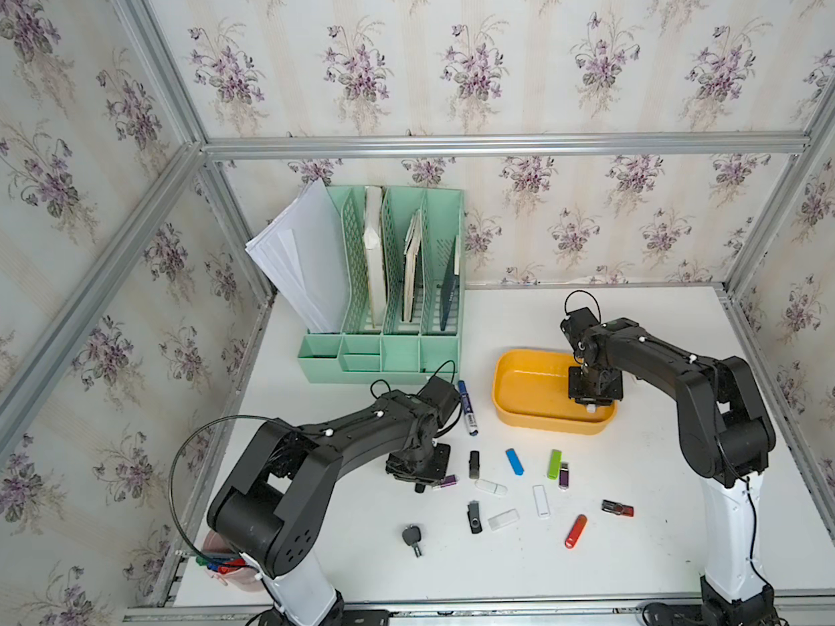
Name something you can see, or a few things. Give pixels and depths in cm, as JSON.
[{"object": "red black swivel usb drive", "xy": [606, 505], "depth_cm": 87.6}, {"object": "black silver swivel usb drive", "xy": [473, 509], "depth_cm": 87.8}, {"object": "white paper stack", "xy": [302, 245], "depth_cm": 96.3}, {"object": "black round key usb", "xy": [411, 536], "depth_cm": 81.9}, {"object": "blue usb drive", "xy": [511, 453], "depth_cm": 94.6}, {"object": "green usb drive", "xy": [556, 457], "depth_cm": 93.3}]
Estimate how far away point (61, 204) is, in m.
0.67
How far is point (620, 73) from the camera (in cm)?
90.2
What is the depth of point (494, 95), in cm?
92.9
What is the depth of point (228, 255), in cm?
110.0
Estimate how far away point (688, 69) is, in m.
0.89
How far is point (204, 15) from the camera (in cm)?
80.3
